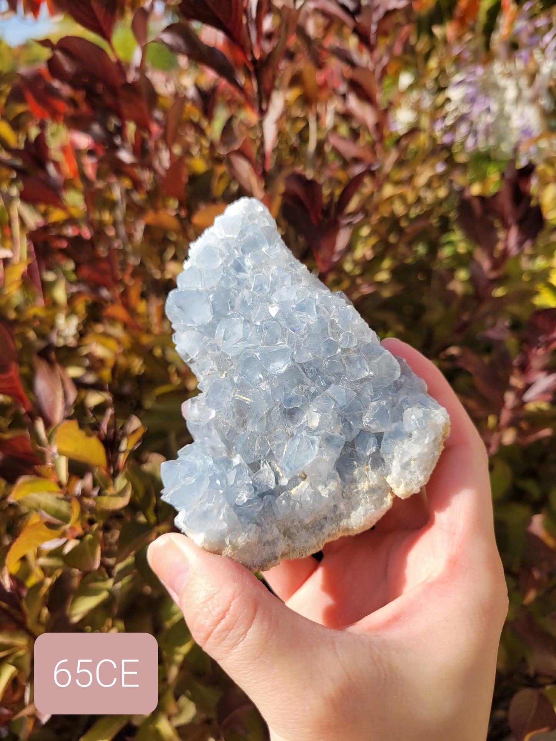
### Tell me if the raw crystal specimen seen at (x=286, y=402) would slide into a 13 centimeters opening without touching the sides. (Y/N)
Y.

